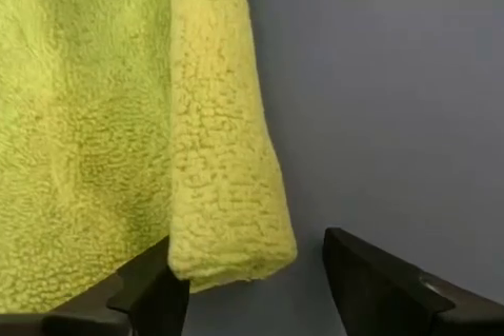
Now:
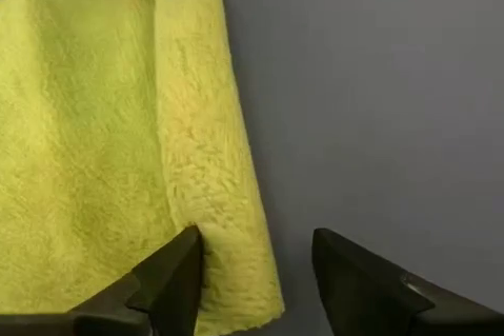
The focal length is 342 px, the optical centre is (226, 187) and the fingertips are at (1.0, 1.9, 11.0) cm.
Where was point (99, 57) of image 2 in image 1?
[107, 7]
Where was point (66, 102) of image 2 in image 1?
[72, 51]
